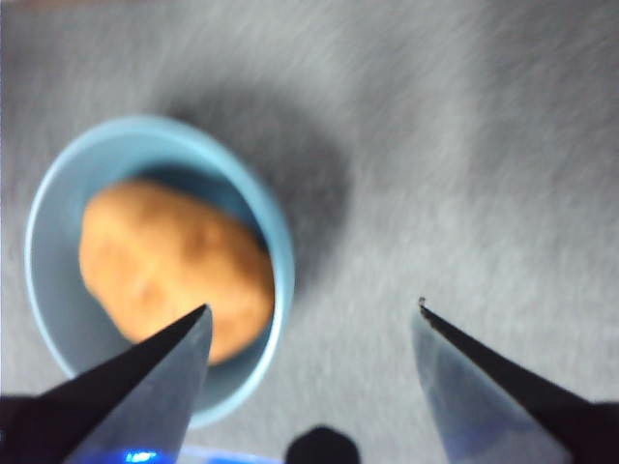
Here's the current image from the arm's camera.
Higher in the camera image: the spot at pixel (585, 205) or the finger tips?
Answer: the spot at pixel (585, 205)
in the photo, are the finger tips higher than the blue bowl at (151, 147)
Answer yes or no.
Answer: no
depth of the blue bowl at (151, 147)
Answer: 7.2 inches
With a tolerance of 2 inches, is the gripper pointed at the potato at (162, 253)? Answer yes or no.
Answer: no
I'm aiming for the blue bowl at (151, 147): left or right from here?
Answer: left
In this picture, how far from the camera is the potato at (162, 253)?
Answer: 6.8 inches
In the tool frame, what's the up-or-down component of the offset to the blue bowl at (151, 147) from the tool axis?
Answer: up: 1.5 inches
